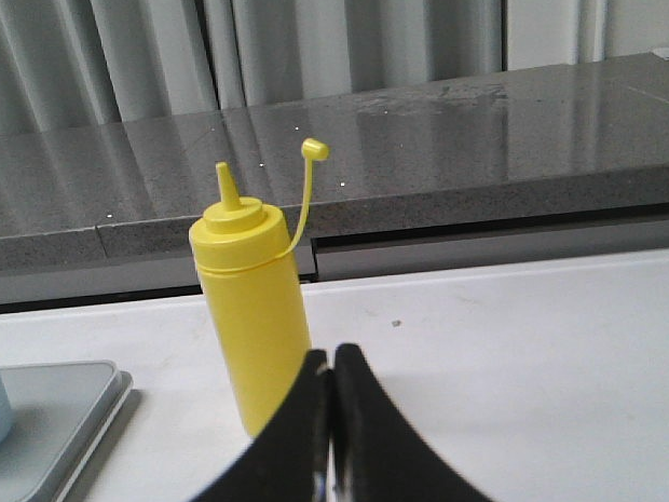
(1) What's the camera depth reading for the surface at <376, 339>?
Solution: Roughly 48.3cm.
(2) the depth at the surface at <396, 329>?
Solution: I'd estimate 49.2cm.
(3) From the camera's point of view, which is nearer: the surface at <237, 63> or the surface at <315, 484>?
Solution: the surface at <315, 484>
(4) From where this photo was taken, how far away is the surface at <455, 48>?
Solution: 108.4cm, roughly.
